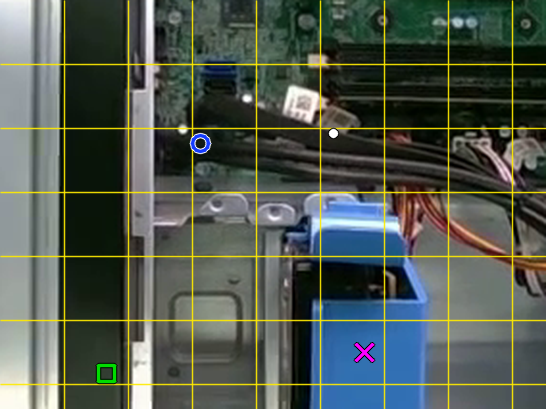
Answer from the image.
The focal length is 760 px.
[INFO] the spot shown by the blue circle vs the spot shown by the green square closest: The spot shown by the green square
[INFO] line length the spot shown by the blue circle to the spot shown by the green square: 13 centimetres
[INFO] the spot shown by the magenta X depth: 13 centimetres
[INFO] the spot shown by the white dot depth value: 31 centimetres
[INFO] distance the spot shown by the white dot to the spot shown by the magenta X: 19 centimetres
